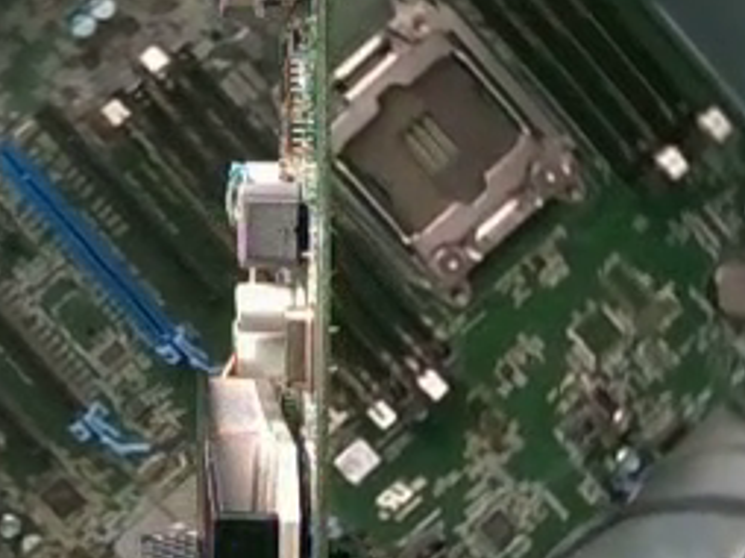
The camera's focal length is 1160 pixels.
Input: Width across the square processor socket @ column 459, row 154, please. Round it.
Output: 8 cm.
